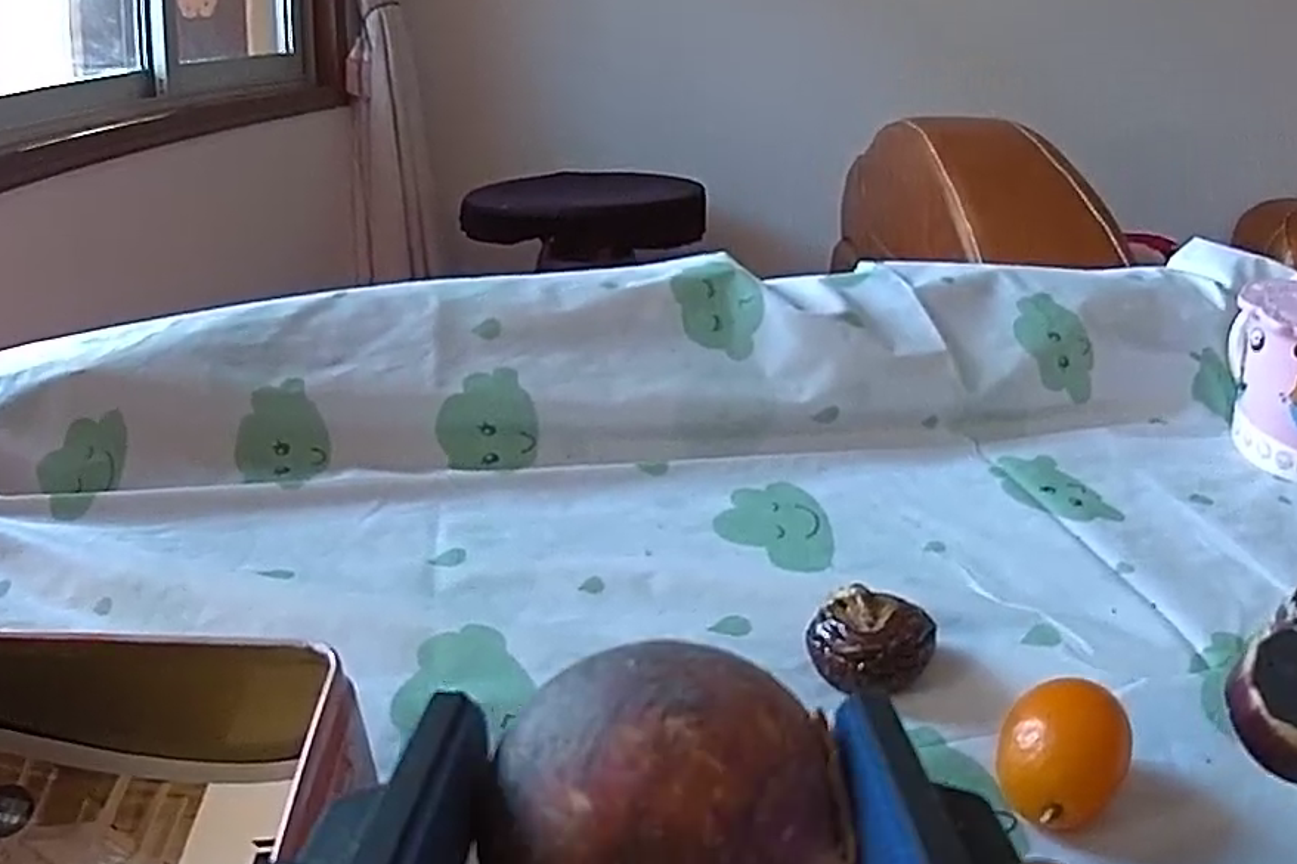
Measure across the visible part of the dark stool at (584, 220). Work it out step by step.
Real span ≈ 57.2 cm
Edges: (460, 220), (705, 220)
Span in pixels = 705 - 460 = 245 px
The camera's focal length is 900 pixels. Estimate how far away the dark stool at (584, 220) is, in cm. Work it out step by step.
Depth = focal length * real span / span in pixels = 900 * 57.2 / 245 = 210.1 cm
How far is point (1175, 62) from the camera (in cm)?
207.6
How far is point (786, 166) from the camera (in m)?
2.393
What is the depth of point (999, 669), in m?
0.256
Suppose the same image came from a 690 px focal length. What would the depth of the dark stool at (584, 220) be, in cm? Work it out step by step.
Depth = focal length * real span / span in pixels = 690 * 57.2 / 245 = 161.1 cm
